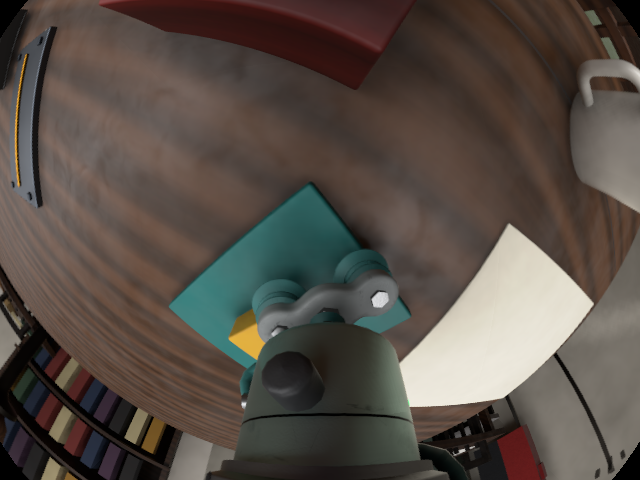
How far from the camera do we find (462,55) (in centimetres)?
8.1

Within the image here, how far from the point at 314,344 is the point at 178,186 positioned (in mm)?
126

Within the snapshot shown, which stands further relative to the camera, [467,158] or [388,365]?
[467,158]

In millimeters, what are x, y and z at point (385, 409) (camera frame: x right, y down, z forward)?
(15, 40, 41)

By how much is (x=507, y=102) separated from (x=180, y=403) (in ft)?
1.956

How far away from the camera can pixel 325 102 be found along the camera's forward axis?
0.332ft

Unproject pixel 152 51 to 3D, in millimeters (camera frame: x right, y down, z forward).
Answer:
(-107, -120, 81)

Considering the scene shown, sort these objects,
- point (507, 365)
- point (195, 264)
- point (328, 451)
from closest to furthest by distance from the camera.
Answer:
point (328, 451) < point (195, 264) < point (507, 365)

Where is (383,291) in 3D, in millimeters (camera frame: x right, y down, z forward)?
(29, 24, 100)

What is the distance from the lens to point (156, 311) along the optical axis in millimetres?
176

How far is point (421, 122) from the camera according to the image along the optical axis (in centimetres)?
10.3

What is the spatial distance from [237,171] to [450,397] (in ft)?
1.239

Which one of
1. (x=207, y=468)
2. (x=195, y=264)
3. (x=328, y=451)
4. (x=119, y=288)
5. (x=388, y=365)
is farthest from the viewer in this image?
(x=207, y=468)

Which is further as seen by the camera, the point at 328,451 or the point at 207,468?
the point at 207,468

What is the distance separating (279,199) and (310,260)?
0.128ft

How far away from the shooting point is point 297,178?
120mm

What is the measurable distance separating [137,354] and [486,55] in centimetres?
48.5

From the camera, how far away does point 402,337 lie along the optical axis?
0.571 ft

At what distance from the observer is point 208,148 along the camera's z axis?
11.2 centimetres

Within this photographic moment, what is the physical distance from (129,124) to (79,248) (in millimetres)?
169

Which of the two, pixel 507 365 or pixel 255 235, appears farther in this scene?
pixel 507 365

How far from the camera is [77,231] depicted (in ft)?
0.462

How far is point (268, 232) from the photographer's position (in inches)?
4.87
